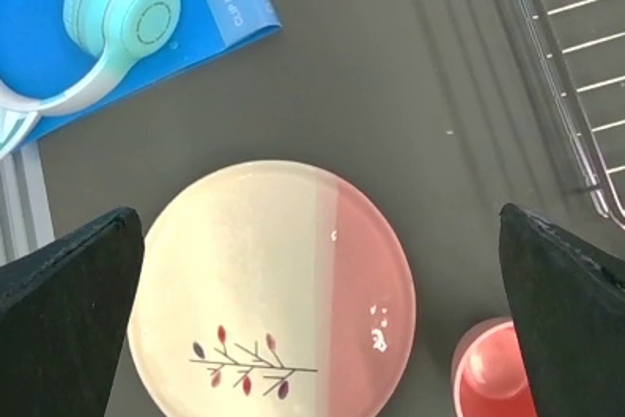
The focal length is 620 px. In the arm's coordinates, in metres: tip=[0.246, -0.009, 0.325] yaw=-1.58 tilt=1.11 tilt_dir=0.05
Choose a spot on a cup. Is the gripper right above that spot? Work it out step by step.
Cup: pixel (491, 397)
Where the gripper would land: (375, 265)
Gap right in the image ≈ 0.075 m
Gap up in the image ≈ -0.088 m
Image right, in the arm's axes = (cos(yaw), sin(yaw)) = (cos(-1.58), sin(-1.58)) = (-0.009, -1.000)
Image up, in the arm's axes = (-sin(yaw), cos(yaw)) = (1.000, -0.009)
Move = gap right · image right + gap up · image up = 0.075 · (-0.009, -1.000) + (-0.088) · (1.000, -0.009) = (-0.089, -0.074) m
Goal = tip + move = (0.246, -0.009) + (-0.089, -0.074) = (0.157, -0.083) m
Length of the move = √((-0.089)² + (-0.074)²) = 0.116 m
Lined up (within 0.02 m)? 0.116 ≥ 0.02, so no
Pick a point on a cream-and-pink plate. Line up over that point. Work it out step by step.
Cream-and-pink plate: pixel (271, 329)
Where the gripper would land: (375, 265)
Gap right in the image ≈ -0.076 m
Gap up in the image ≈ -0.045 m
Image right, in the arm's axes = (cos(yaw), sin(yaw)) = (cos(-1.58), sin(-1.58)) = (-0.009, -1.000)
Image up, in the arm's axes = (-sin(yaw), cos(yaw)) = (1.000, -0.009)
Move = gap right · image right + gap up · image up = -0.076 · (-0.009, -1.000) + (-0.045) · (1.000, -0.009) = (-0.044, 0.076) m
Goal = tip + move = (0.246, -0.009) + (-0.044, 0.076) = (0.202, 0.067) m
Length of the move = √((-0.044)² + 0.076²) = 0.088 m
Lined up already (within 0.02 m)? 0.088 ≥ 0.02, so no
